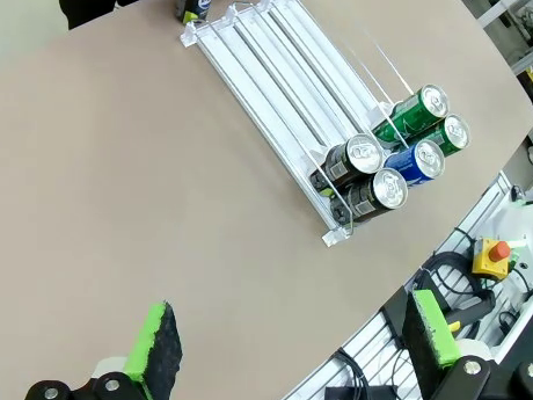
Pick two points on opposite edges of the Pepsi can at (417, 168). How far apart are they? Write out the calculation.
Physical size ≈ 4.6 cm
Edges: (408, 149), (424, 181)
Size in the image = √((424 - 408)² + (181 - 149)²) = 36 px
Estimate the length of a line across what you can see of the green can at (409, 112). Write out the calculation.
Physical size ≈ 5.2 cm
Edges: (402, 102), (422, 132)
Size in the image = √((422 - 402)² + (132 - 102)²) = 36 px
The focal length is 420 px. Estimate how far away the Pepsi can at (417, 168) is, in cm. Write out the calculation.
Depth = focal length × physical size / size in the image = 420 × 4.6 / 36 = 53.7 cm
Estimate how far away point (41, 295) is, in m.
0.454
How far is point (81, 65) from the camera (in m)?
0.539
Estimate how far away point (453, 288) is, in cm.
82.4
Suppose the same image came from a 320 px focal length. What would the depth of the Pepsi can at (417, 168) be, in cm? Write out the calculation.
Depth = focal length × physical size / size in the image = 320 × 4.6 / 36 = 40.9 cm
